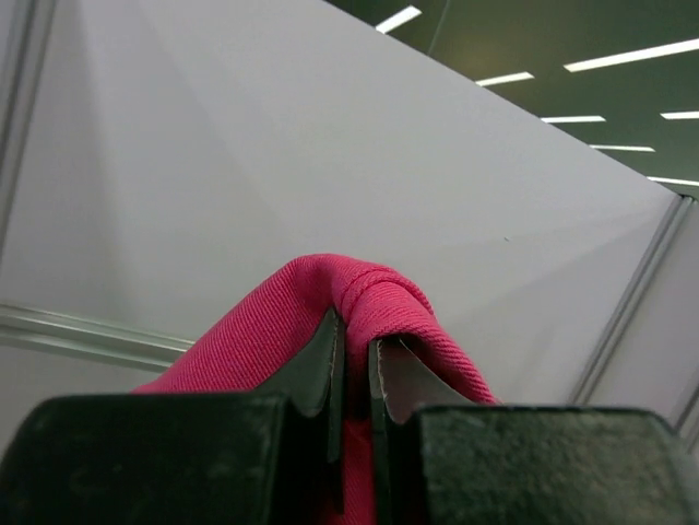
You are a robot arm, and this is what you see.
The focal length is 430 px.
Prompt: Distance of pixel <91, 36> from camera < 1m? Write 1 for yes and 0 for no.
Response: 1

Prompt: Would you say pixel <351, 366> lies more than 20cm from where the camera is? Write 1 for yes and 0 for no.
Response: 0

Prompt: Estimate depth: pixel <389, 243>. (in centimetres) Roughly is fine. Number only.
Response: 78

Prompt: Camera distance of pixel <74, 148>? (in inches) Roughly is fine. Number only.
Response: 24

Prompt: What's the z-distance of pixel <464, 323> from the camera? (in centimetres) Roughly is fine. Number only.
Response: 88

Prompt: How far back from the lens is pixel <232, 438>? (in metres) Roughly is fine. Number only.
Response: 0.03

